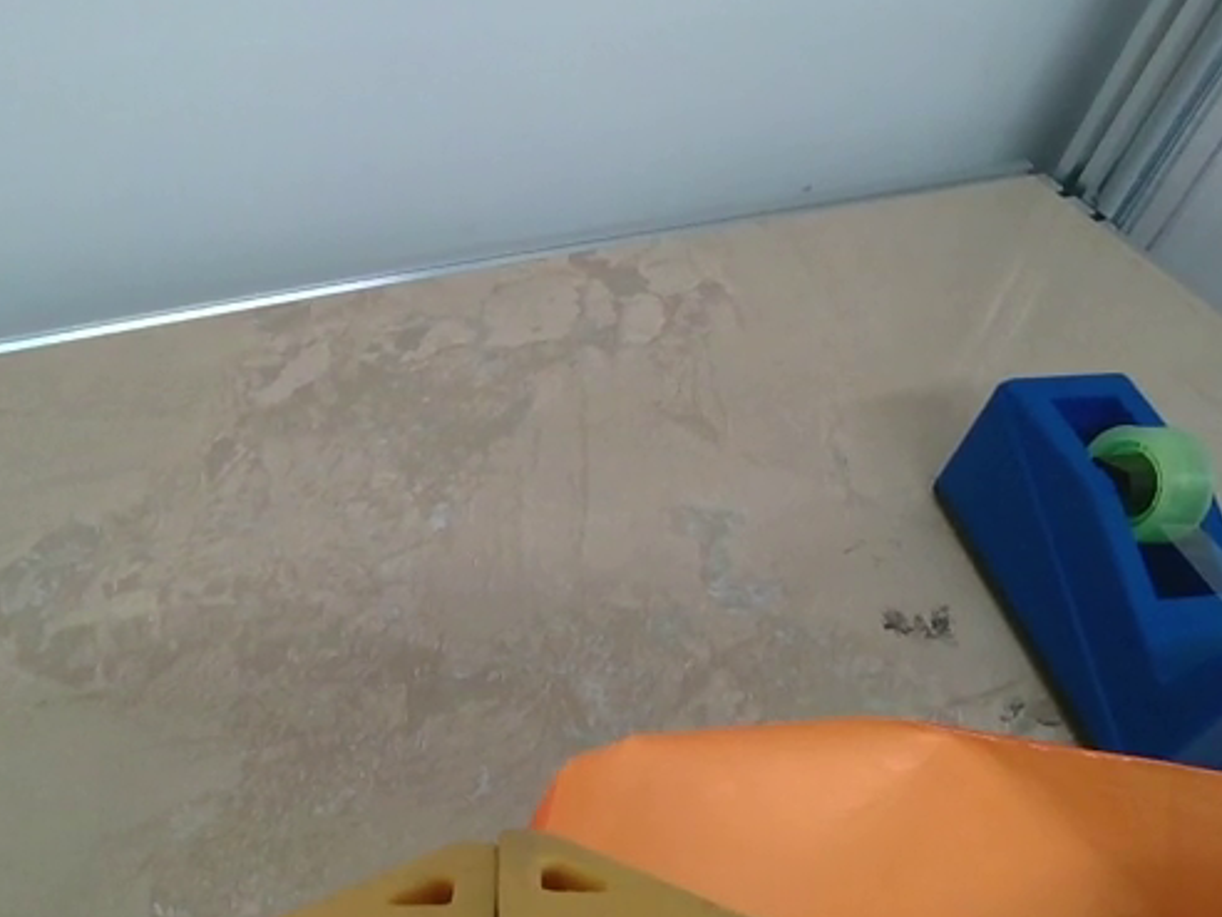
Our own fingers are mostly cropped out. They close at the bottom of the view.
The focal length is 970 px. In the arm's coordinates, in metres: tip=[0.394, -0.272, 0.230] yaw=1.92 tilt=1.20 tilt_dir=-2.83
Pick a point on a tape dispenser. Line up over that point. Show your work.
Tape dispenser: at (1106, 570)
Where the gripper would land: below the image
Gap right in the image ≈ 0.234 m
Gap up in the image ≈ 0.184 m
Image right, in the arm's axes = (cos(yaw), sin(yaw)) = (cos(1.92), sin(1.92)) = (-0.342, 0.940)
Image up, in the arm's axes = (-sin(yaw), cos(yaw)) = (-0.940, -0.342)
Move = gap right · image right + gap up · image up = 0.234 · (-0.342, 0.940) + 0.184 · (-0.940, -0.342) = (-0.253, 0.157) m
Target = tip + move = (0.394, -0.272) + (-0.253, 0.157) = (0.141, -0.115) m
Distance to move = √((-0.253)² + 0.157²) = 0.298 m
Lined up already (within 0.02 m)? 0.298 ≥ 0.02, so no
